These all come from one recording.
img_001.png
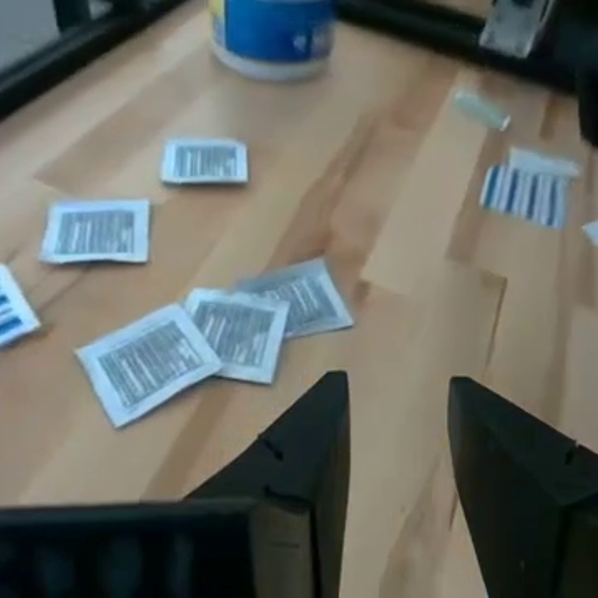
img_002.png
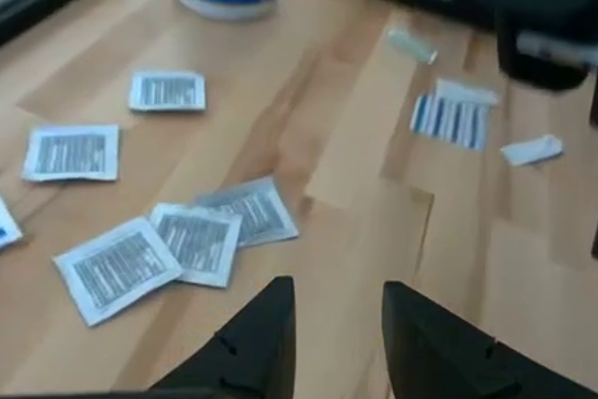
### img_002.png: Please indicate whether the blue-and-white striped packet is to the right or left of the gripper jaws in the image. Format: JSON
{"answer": "right"}

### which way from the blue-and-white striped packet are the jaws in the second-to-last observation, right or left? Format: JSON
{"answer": "left"}

